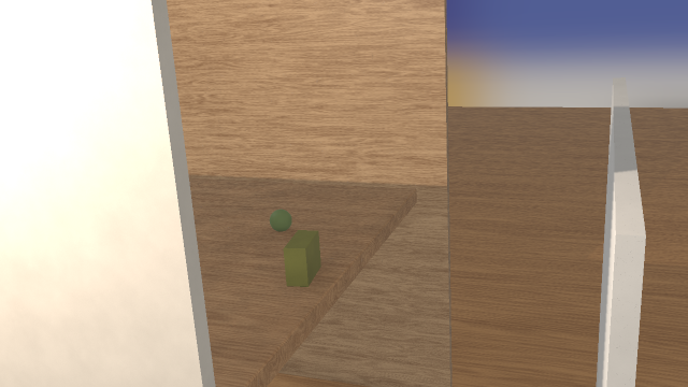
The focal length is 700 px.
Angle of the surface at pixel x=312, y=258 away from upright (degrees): 0°
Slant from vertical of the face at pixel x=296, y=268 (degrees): 0°
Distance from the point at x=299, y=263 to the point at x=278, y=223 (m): 0.217 metres
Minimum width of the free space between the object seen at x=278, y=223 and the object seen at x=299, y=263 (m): 0.142 metres
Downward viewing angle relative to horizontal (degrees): 17°
